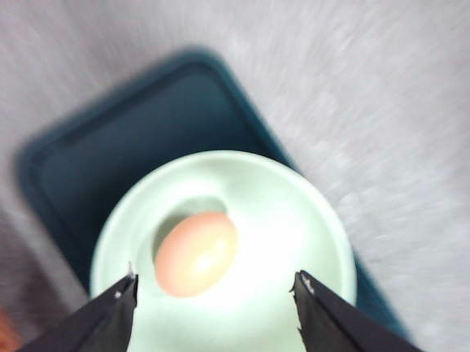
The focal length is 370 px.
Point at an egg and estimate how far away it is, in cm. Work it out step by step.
Position in the image: (196, 254)
Edges: (159, 285), (232, 223)
Span in pixels = √((232 − 159)² + (285 − 223)²) = 96 px
Real span ≈ 6.0 cm
Depth = focal length × real span ÷ span in pixels = 370 × 6.0 ÷ 96 = 23.1 cm
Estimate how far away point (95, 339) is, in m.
0.091
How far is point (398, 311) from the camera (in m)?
0.259
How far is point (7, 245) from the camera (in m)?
0.245
